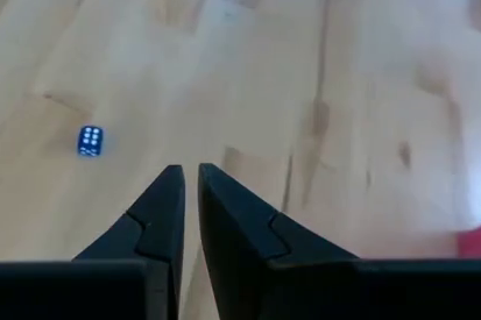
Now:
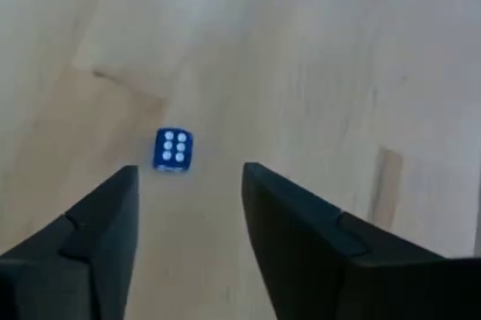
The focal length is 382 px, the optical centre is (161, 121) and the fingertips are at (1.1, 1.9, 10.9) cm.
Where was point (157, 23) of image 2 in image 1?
[88, 68]
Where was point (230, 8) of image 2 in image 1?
[136, 61]
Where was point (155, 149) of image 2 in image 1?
[79, 139]
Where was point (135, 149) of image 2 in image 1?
[67, 141]
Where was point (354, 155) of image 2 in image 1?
[209, 149]
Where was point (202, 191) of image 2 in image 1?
[109, 167]
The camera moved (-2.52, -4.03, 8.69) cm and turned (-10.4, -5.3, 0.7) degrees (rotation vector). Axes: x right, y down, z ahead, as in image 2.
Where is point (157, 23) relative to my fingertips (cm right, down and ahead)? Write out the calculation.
Same point in image 1: (88, 68)
Lens distortion: small
With the camera's turn undone = (88, 68) rotated by (10.4, 5.3, -0.7) degrees = (121, -3)
Disparity in x = 121 − 157 = -36 px
Pixels from centre = 121 − 161 = -40 px
Depth = (focal length × move right − pixels from centre × move ahead) ÷ disparity = (382 × (-2.52) − (-40) × 8.69) ÷ (-36) = (-962.64 − (-347.6)) ÷ (-36) = -615.04 ÷ (-36) = 17.1 cm
Right of the camera = (x − centre x) × depth ÷ focal length = (157 − 161) × 17.1 ÷ 382 = -0.2 cm
Down from the camera = (y − centre y) × depth ÷ focal length = (23 − 121) × 17.1 ÷ 382 = -4.4 cm
Offset = (right, down, depth) − fingertips = (-0.2, -4.4, 17.1) − (1.1, 1.9, 10.9) = (-1.3, -6.3, 6.2) cm
Between the fingers? no
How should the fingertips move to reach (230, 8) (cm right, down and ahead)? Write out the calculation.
Same point in image 1: (136, 61)
Lens distortion: small
With the camera's turn undone = (136, 61) rotated by (10.4, 5.3, -0.7) degrees = (170, -13)
Disparity in x = 170 − 230 = -60 px
Pixels from centre = 170 − 161 = 9 px
Depth = (focal length × move right − pixels from centre × move ahead) ÷ disparity = (382 × (-2.52) − 9 × 8.69) ÷ (-60) = (-962.64 − 78.21) ÷ (-60) = -1040.85 ÷ (-60) = 17.3 cm
Right of the camera = (x − centre x) × depth ÷ focal length = (230 − 161) × 17.3 ÷ 382 = 3.1 cm
Down from the camera = (y − centre y) × depth ÷ focal length = (8 − 121) × 17.3 ÷ 382 = -5.1 cm
Offset = (right, down, depth) − fingertips = (3.1, -5.1, 17.3) − (1.1, 1.9, 10.9) = (2.0, -7.0, 6.4) cm
Between the fingers? no
